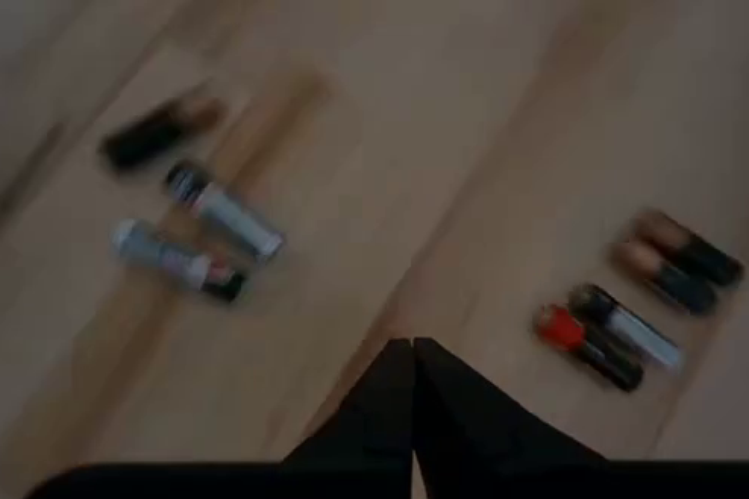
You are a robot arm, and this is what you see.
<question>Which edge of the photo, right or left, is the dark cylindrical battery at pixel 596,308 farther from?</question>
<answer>Left</answer>
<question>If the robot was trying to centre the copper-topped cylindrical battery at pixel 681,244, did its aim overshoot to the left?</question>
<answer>Yes</answer>
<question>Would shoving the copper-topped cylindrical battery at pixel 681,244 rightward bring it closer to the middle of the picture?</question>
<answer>No</answer>
